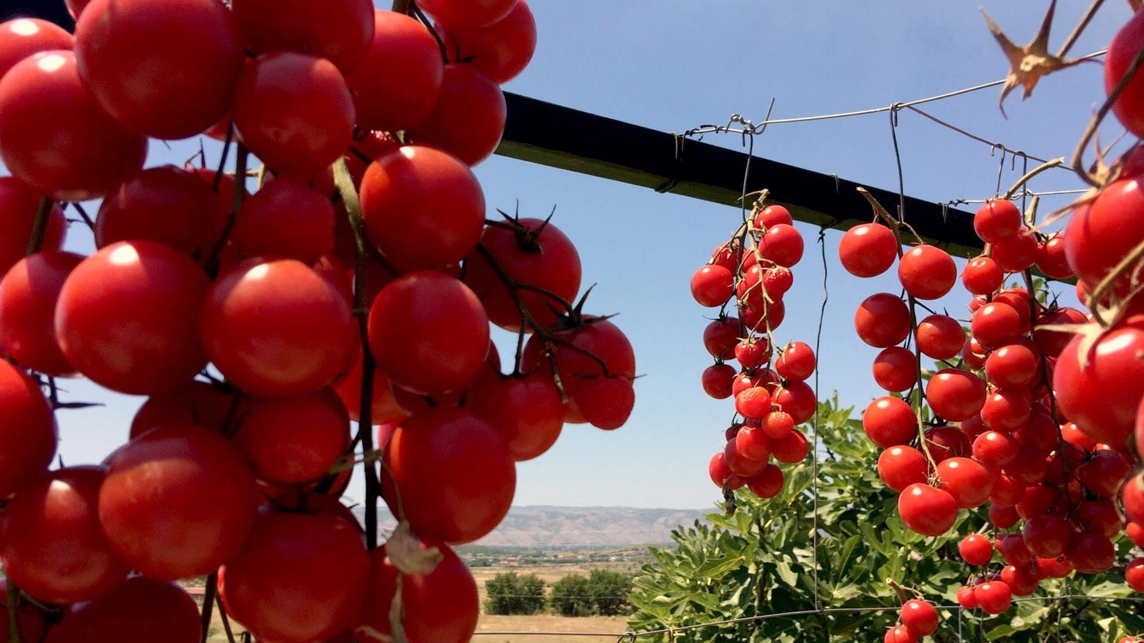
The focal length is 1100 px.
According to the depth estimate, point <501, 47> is 11.8 in from the camera.
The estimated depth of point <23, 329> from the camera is 10.1 in.
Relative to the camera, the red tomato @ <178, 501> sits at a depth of 9.5 in.
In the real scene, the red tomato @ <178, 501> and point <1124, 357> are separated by 8.1 in, point to point.
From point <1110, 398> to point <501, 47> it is 6.9 in.
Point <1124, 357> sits 9.2 in from the camera.
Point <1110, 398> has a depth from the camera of 9.2 in.
